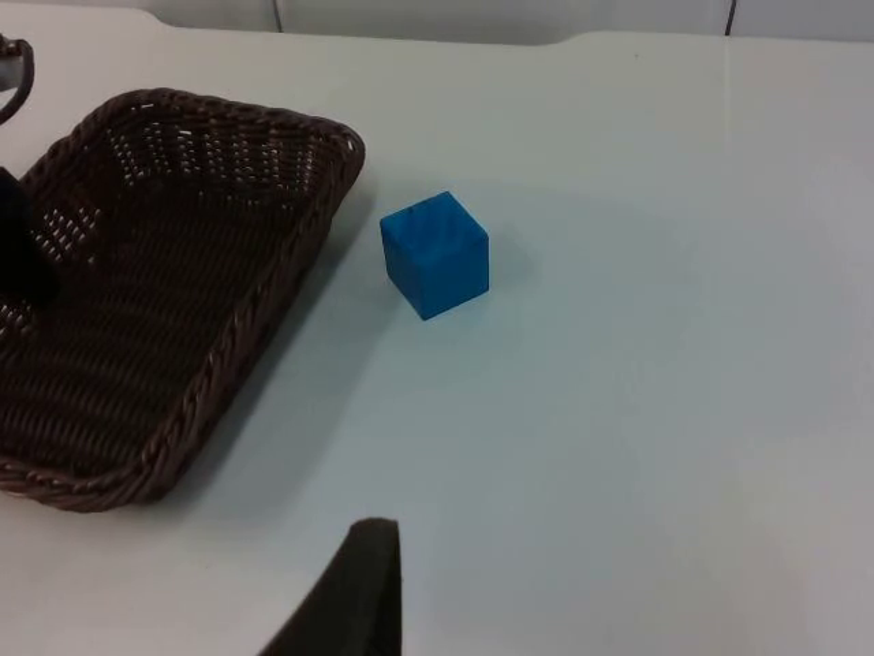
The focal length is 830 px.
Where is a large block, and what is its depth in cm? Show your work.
Location: (434, 254)
Edges: (414, 204), (460, 303)
Span in the image = √((460 - 414)² + (303 - 204)²) = 109 px
Real span ≈ 6.7 cm
Depth = focal length · real span / span in the image = 830 · 6.7 / 109 = 51.0 cm
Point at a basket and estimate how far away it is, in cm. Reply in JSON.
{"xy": [152, 287], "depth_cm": 52.4}
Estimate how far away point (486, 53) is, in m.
0.703
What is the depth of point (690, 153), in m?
0.605
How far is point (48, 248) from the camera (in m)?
0.507
